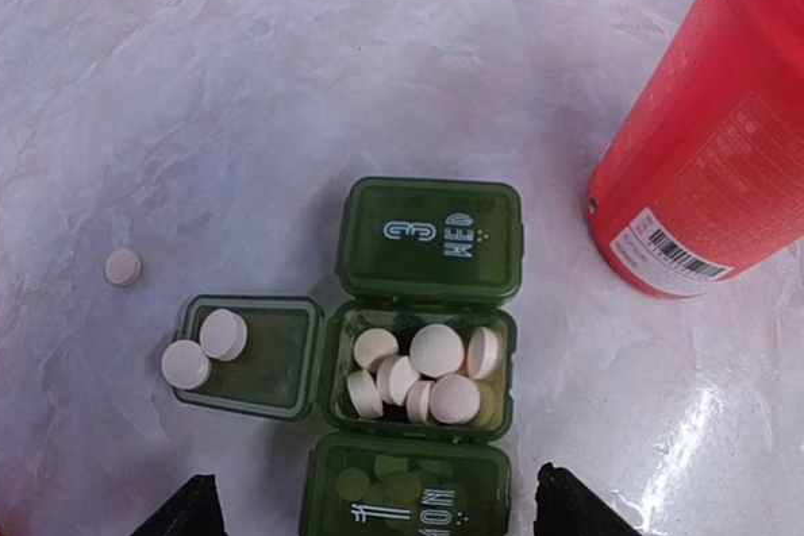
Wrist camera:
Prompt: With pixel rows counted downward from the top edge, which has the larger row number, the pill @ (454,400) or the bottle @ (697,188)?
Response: the pill

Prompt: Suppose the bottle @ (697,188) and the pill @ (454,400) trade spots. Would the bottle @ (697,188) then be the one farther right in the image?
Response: no

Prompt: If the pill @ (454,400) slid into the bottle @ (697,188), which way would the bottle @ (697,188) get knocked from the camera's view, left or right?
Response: right

